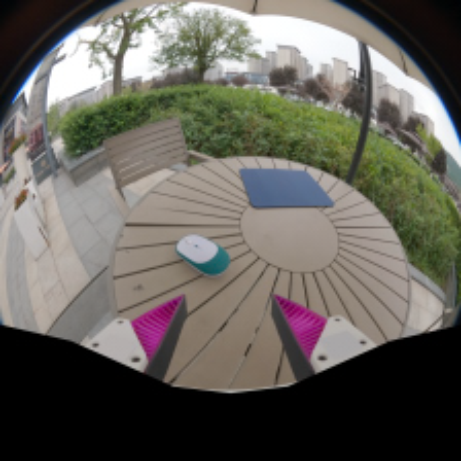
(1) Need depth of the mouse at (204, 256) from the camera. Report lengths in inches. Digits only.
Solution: 11.4
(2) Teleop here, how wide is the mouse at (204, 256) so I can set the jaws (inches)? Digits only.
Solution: 2.1
